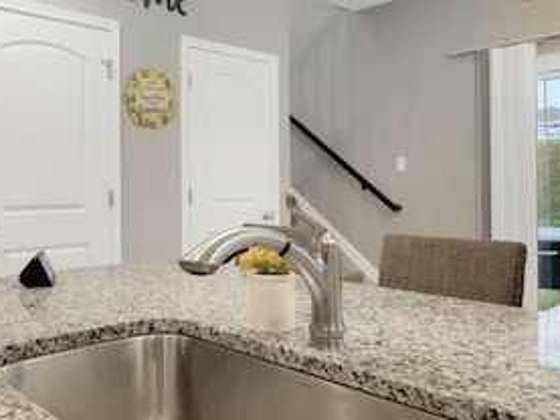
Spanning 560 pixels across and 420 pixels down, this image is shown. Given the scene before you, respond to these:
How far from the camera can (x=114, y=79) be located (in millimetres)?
2958

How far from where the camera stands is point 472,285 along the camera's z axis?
1573 mm

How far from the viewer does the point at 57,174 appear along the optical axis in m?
2.76

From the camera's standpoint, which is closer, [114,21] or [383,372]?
[383,372]

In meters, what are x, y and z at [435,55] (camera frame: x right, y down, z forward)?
(1.16, -1.18, 4.40)

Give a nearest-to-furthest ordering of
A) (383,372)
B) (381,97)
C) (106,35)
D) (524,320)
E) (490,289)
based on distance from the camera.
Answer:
(383,372), (524,320), (490,289), (106,35), (381,97)

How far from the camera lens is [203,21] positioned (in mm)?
3399

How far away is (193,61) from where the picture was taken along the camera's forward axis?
3344mm

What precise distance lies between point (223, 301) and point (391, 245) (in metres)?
0.67

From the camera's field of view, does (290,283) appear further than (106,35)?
No

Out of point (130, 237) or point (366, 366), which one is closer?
point (366, 366)

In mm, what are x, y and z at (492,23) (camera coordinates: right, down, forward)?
(1460, -1313, 4078)

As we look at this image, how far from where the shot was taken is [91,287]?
4.72 ft

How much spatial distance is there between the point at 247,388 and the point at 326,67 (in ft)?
14.1

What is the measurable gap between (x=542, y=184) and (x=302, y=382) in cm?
357

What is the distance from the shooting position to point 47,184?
272 centimetres

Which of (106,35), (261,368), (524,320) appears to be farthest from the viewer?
(106,35)

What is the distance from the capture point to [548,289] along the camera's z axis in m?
4.16

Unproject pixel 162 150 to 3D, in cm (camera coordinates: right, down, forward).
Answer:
(-69, -35, 321)

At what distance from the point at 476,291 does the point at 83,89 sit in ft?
7.09

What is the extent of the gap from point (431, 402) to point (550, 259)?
3.70 metres

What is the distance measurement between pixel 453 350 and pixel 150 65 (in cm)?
262

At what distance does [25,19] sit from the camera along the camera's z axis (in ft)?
8.58
